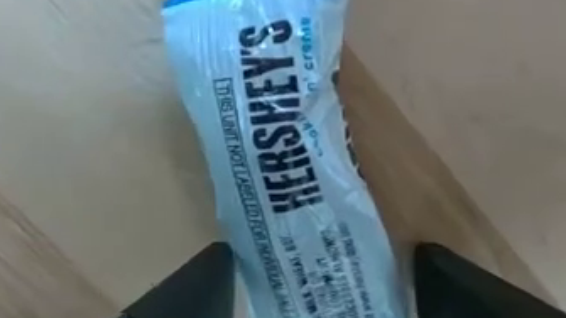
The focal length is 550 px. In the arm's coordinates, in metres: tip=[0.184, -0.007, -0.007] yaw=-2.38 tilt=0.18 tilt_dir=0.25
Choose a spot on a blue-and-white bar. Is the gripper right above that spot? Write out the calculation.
Blue-and-white bar: at (293, 158)
Spot straight below the gripper: (339, 274)
Error right in the image ≈ -0.006 m
Error up in the image ≈ 0.027 m
Image right, in the arm's axes = (cos(yaw), sin(yaw)) = (cos(-2.38), sin(-2.38)) = (-0.724, -0.690)
Image up, in the arm's axes = (-sin(yaw), cos(yaw)) = (0.690, -0.724)
Move = error right × image right + error up × image up = -0.006 × (-0.724, -0.690) + 0.027 × (0.690, -0.724) = (0.023, -0.015) m
Goal = tip + move = (0.184, -0.007) + (0.023, -0.015) = (0.207, -0.022) m
Length of the move = √(0.023² + (-0.015)²) = 0.027 m
Lined up (within 0.02 m)? 0.027 ≥ 0.02, so no
